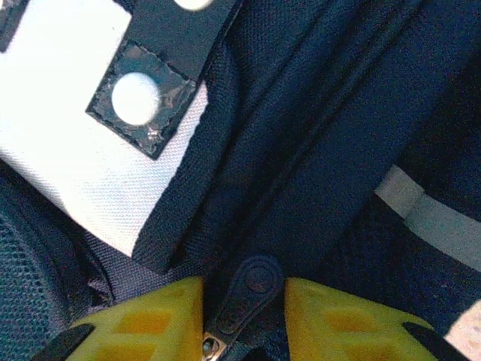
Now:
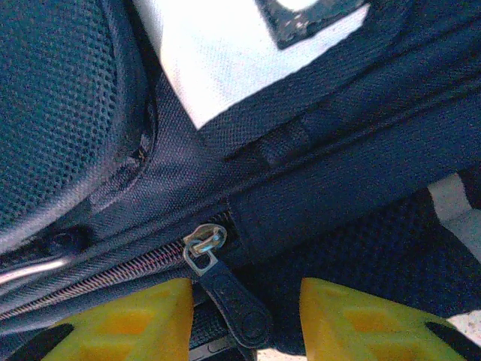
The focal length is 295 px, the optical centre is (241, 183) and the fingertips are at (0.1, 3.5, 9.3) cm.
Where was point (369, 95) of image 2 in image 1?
[249, 162]
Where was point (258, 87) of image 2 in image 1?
[152, 205]
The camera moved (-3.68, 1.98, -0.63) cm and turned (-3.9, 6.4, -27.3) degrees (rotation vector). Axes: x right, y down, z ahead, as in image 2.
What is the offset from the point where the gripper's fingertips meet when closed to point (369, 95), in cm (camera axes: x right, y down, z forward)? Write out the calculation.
In image 1: (249, 162)
Lens distortion: small
With the camera's turn undone = (249, 162) rotated by (3.9, -6.4, 27.3) degrees = (231, 141)
Disparity in x = 231 - 369 = -138 px
Pixels from centre = 231 - 241 = -10 px
Depth = (focal length * move right - pixels from centre * move ahead) / disparity = (295 * (-3.68) - (-10) * (-0.63)) / (-138) = (-1085.6 - 6.3) / (-138) = -1091.9 / (-138) = 7.9 cm
Right of the camera = (x - centre x) * depth / focal length = (369 - 241) * 7.9 / 295 = 3.4 cm
Down from the camera = (y - centre y) * depth / focal length = (95 - 183) * 7.9 / 295 = -2.4 cm
Offset = (right, down, depth) - fingertips = (3.4, -2.4, 7.9) - (0.1, 3.5, 9.3) = (3.3, -5.9, -1.4) cm
Between the fingers? no
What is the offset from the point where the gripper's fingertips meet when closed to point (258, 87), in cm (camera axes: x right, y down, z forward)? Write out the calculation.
In image 1: (152, 205)
Lens distortion: small
With the camera's turn undone = (152, 205) rotated by (3.9, -6.4, 27.3) degrees = (120, 133)
Disparity in x = 120 - 258 = -138 px
Pixels from centre = 120 - 241 = -121 px
Depth = (focal length * move right - pixels from centre * move ahead) / disparity = (295 * (-3.68) - (-121) * (-0.63)) / (-138) = (-1085.6 - 76.23) / (-138) = -1161.83 / (-138) = 8.4 cm
Right of the camera = (x - centre x) * depth / focal length = (258 - 241) * 8.4 / 295 = 0.5 cm
Down from the camera = (y - centre y) * depth / focal length = (87 - 183) * 8.4 / 295 = -2.7 cm
Offset = (right, down, depth) - fingertips = (0.5, -2.7, 8.4) - (0.1, 3.5, 9.3) = (0.4, -6.2, -0.9) cm
Between the fingers? no
